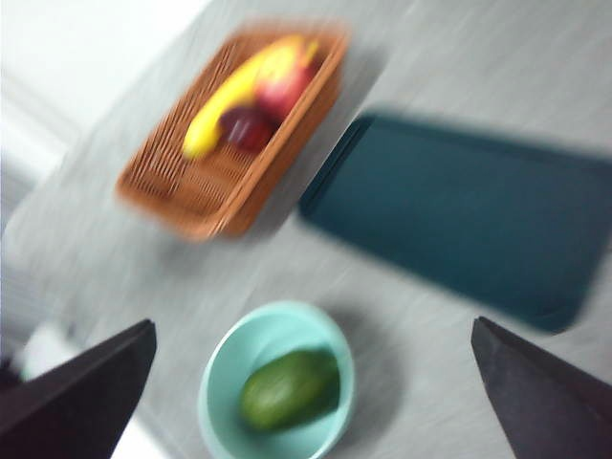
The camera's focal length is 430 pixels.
**Question:** Please report the offset of the avocado from the fingertips as a signed x, y, z triple in inches along the camera axes x right, y down, z forward.
**Answer:** (-0.6, 3.3, 7.2)

